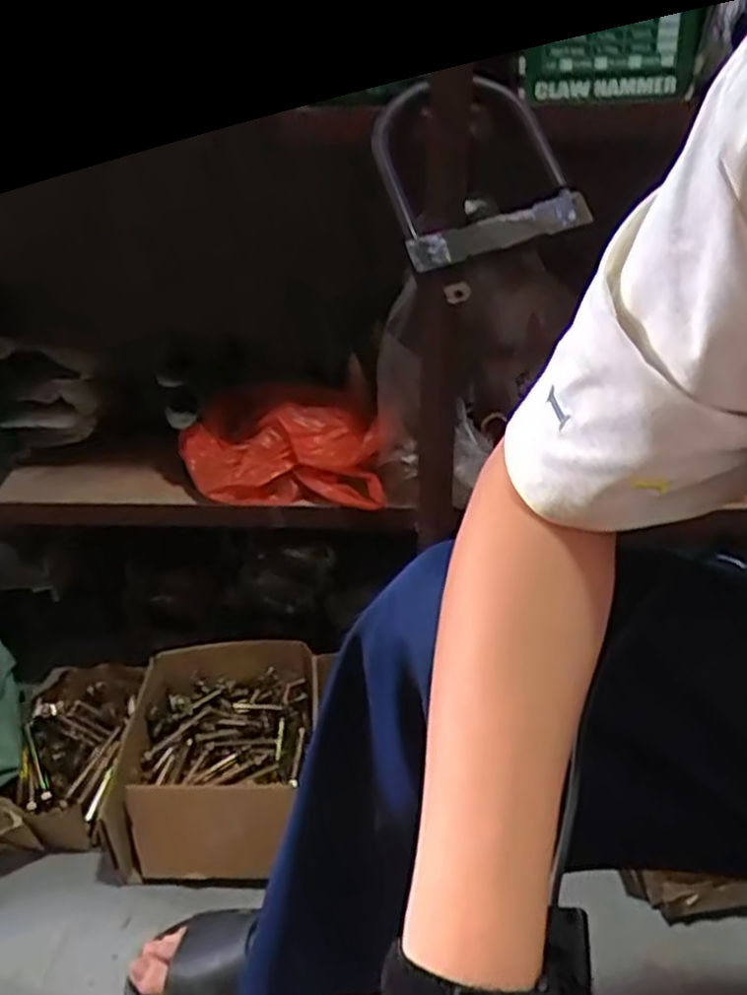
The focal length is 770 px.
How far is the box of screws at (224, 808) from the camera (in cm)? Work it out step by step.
Edge pixels: (245, 640), (179, 882)
Actual span ≈ 29.6 cm
Span in the image = √((245 - 179)² + (882 - 640)²) = 251 px
Distance from the camera = focal length × actual span / span in the image = 770 × 29.6 / 251 = 90.8 cm
